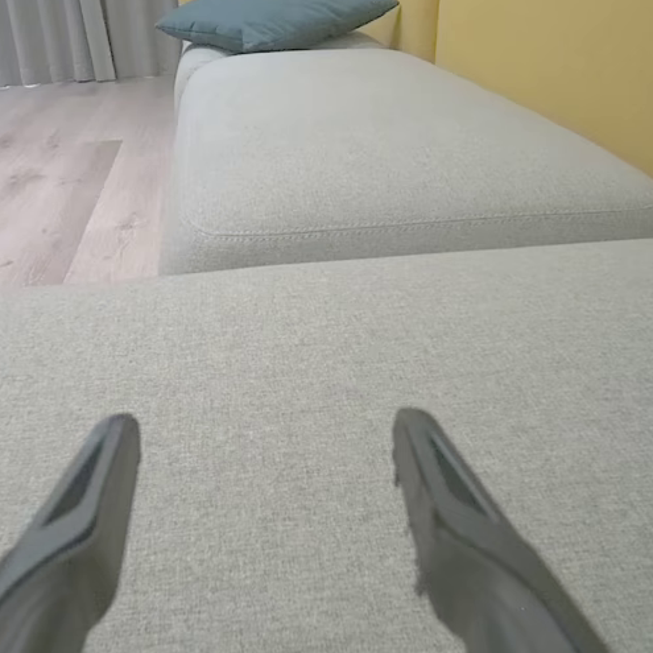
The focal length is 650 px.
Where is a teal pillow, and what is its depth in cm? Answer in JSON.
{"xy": [289, 12], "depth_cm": 156.8}
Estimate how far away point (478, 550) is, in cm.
7.5
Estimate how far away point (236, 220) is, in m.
0.654
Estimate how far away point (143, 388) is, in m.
0.339
